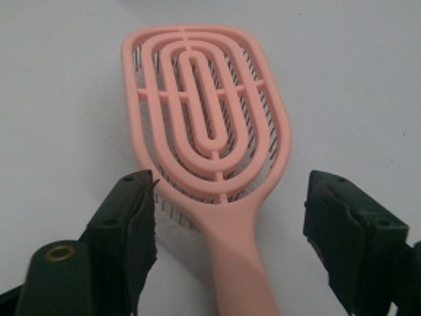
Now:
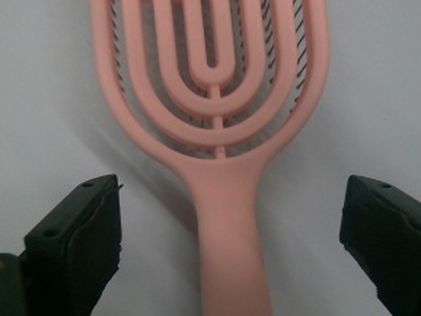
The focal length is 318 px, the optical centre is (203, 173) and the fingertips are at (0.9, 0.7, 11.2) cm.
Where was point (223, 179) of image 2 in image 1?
[227, 217]
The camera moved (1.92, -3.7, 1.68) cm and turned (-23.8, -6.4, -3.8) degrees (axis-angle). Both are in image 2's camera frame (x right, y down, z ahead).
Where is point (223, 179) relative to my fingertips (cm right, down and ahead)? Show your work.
Same point in image 1: (227, 217)
Lens distortion: small
Without the rotation = (227, 217) rotated by (23.8, 6.4, 3.8) degrees = (266, 85)
Disparity in y = 85 - 179 = -94 px
Pixels from centre = 85 - 173 = -88 px
Depth = (focal length × move down - pixels from centre × move ahead) / disparity = (318 × (-3.7) - (-88) × 1.68) / (-94) = (-1176.6 - (-147.84)) / (-94) = -1028.76 / (-94) = 10.9 cm
Right of the camera = (x - centre x) × depth / focal length = (223 - 203) × 10.9 / 318 = 0.7 cm
Down from the camera = (y - centre y) × depth / focal length = (179 - 173) × 10.9 / 318 = 0.2 cm
From the fingertips = (right, down, depth) - fingertips = (0.7, 0.2, 10.9) - (0.9, 0.7, 11.2) = (-0.2, -0.5, -0.3) cm
Would the fingertips close on that exact spot? yes
